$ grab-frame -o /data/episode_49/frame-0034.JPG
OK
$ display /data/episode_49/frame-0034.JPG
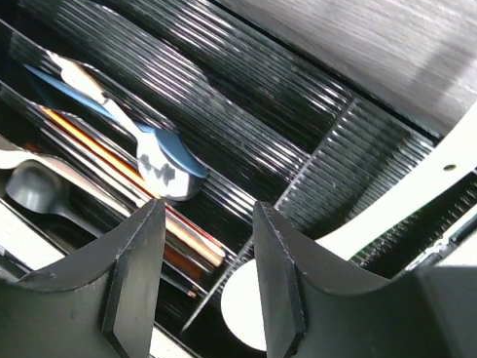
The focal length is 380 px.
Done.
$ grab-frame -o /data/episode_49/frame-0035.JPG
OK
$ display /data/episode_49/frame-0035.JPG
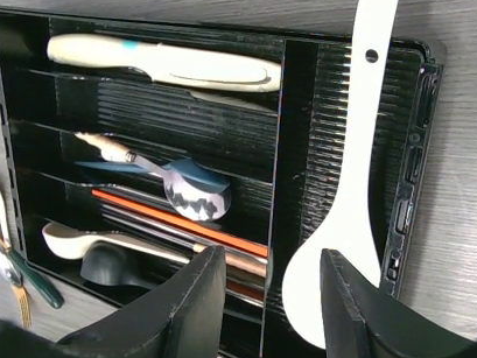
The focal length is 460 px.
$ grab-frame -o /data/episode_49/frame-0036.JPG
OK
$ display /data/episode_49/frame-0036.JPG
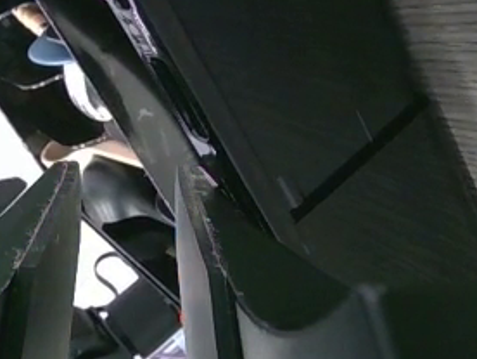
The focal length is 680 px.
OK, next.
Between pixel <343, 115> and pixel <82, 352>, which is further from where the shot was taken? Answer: Pixel <82, 352>.
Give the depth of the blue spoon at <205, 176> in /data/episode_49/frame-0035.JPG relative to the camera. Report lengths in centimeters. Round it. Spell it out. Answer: Thirty centimetres.
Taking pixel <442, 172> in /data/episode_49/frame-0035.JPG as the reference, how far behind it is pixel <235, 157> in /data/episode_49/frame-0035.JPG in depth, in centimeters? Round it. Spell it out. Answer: Seven centimetres.
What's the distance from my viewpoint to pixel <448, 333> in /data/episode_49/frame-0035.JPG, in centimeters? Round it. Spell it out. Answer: Eight centimetres.
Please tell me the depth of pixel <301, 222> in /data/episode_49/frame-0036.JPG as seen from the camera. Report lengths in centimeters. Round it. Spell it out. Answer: Fourteen centimetres.
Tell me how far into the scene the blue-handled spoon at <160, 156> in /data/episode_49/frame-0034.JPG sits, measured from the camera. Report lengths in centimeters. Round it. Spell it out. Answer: Twenty-five centimetres.
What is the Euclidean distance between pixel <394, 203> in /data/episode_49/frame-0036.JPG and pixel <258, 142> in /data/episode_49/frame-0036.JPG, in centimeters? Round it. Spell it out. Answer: Four centimetres.
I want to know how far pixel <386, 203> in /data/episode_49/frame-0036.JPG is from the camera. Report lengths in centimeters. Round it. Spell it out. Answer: Fifteen centimetres.
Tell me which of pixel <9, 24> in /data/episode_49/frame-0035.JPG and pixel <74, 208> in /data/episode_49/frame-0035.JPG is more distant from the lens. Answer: Pixel <74, 208> in /data/episode_49/frame-0035.JPG.
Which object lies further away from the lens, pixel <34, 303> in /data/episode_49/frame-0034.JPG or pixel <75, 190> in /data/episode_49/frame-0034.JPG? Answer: Pixel <75, 190> in /data/episode_49/frame-0034.JPG.
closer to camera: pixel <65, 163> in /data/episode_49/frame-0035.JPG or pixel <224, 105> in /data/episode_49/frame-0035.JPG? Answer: Pixel <224, 105> in /data/episode_49/frame-0035.JPG.
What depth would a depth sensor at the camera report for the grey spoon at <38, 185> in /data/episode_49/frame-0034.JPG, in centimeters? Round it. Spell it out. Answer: Twenty-eight centimetres.
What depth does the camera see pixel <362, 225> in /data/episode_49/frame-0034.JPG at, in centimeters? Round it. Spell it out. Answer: Twenty-one centimetres.
